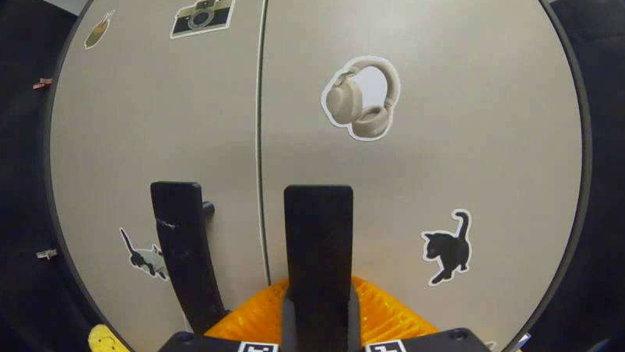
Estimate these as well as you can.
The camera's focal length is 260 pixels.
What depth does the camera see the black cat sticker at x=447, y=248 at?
138 millimeters
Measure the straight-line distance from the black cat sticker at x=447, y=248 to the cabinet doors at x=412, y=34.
157 millimeters
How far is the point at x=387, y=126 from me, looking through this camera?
133 millimeters
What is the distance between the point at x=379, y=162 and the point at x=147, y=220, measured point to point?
167 millimeters
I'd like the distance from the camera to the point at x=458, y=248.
137 millimeters
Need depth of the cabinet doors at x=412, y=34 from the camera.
124 millimeters
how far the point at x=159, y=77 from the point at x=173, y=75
13 millimeters
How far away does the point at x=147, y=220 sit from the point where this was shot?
153 millimeters
